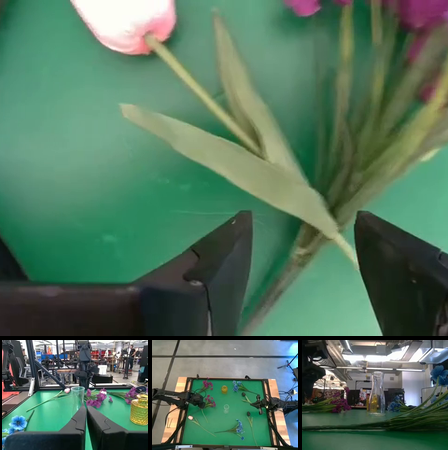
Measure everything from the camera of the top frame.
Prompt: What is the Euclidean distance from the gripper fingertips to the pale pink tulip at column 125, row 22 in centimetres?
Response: Close to 10.5 centimetres.

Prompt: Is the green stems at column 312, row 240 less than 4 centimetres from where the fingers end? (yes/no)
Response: No.

